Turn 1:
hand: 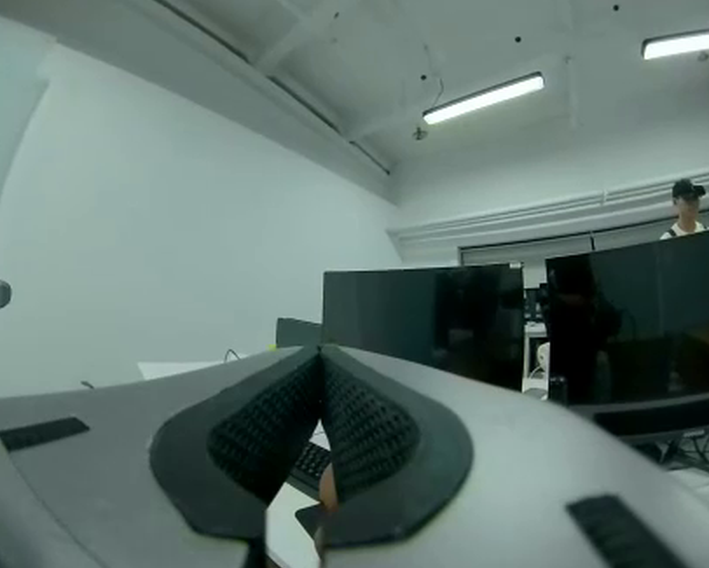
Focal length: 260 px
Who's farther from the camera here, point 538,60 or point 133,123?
Point 538,60

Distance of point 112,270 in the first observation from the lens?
Around 122 cm

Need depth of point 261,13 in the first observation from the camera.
Around 150 cm

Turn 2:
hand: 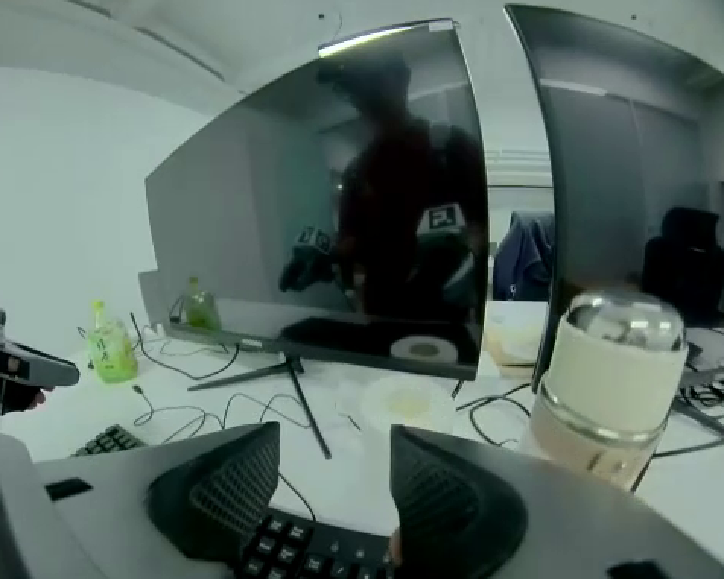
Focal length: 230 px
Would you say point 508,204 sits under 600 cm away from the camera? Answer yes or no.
Yes

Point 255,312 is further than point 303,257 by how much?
Around 5 cm

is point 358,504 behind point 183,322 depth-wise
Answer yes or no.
No

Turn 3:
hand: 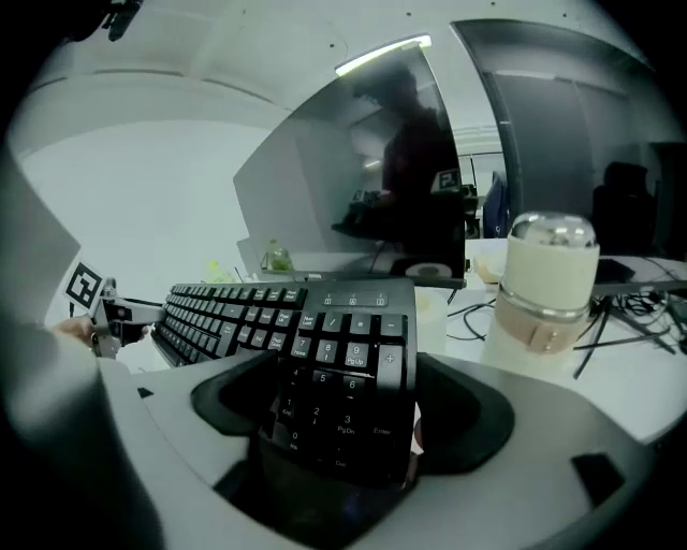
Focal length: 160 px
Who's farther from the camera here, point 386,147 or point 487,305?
Point 487,305

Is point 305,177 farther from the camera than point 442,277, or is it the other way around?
Point 305,177

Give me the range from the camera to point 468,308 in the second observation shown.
Around 21 cm

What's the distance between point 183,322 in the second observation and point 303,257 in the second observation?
Around 37 cm

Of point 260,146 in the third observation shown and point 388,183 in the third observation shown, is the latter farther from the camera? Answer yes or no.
No

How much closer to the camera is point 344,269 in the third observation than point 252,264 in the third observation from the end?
171 cm

